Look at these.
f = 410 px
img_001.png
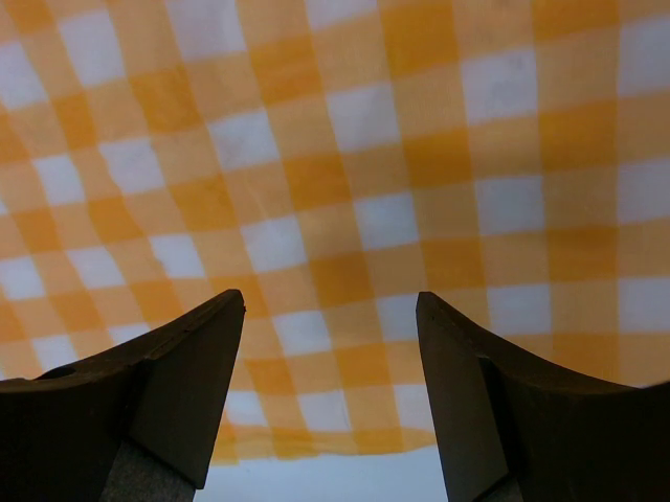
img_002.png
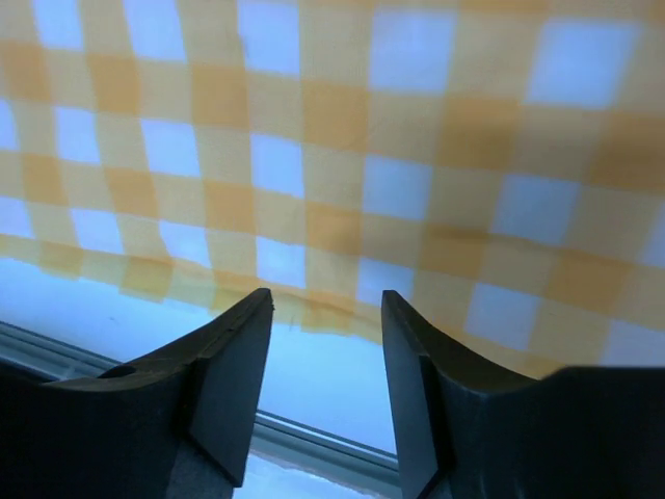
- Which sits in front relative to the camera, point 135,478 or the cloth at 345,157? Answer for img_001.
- Point 135,478
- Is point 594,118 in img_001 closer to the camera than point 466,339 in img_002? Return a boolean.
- True
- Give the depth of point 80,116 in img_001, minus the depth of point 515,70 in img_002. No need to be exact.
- 60 millimetres
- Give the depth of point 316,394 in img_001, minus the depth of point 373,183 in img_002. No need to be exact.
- 61 millimetres
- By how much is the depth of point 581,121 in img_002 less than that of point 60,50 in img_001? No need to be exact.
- 47 millimetres
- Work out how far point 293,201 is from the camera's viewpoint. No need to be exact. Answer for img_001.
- About 191 millimetres
